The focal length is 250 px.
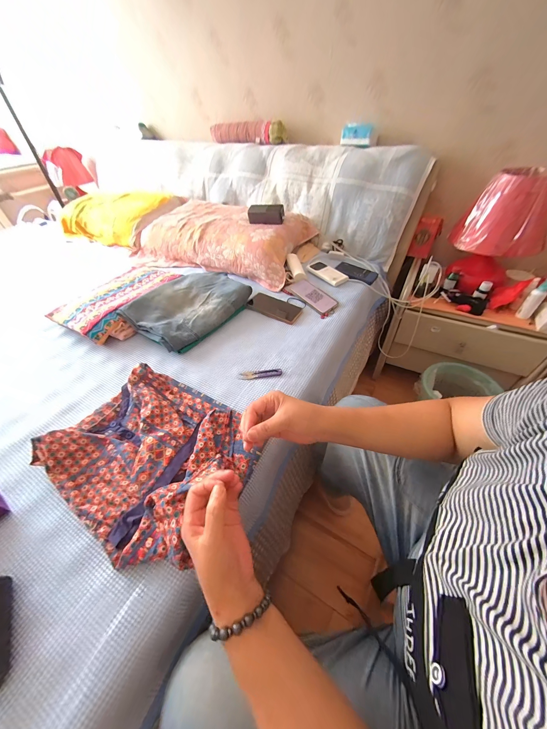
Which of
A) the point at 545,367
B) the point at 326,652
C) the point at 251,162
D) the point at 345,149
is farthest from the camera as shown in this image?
the point at 251,162

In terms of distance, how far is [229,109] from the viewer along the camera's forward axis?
1.169 metres

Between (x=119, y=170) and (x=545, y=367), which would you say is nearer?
(x=545, y=367)

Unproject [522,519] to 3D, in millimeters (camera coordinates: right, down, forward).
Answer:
(210, 131, 213)

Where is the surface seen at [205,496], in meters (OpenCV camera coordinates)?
(-0.083, 0.160, 0.306)

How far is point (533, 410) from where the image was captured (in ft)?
0.846

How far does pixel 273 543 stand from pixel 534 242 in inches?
44.30

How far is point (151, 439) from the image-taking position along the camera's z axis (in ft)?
1.522

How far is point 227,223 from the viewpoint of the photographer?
95.8 cm

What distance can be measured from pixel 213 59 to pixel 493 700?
171.8cm

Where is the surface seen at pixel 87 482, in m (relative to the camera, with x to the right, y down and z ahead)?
(-0.320, 0.204, 0.436)

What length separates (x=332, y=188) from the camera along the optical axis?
926mm

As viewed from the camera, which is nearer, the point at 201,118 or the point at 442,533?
the point at 442,533

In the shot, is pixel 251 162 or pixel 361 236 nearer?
pixel 361 236

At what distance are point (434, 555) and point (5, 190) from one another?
9.532 feet

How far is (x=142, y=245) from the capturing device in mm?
1070

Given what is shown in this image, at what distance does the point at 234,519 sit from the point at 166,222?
1121mm

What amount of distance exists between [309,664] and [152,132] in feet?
6.935

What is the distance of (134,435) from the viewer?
0.501 m

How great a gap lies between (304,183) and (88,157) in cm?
185.6

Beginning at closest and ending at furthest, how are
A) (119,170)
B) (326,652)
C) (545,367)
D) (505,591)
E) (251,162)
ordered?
(505,591) → (326,652) → (545,367) → (251,162) → (119,170)

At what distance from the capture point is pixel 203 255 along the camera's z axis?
940 mm

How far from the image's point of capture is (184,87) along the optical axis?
3.970ft
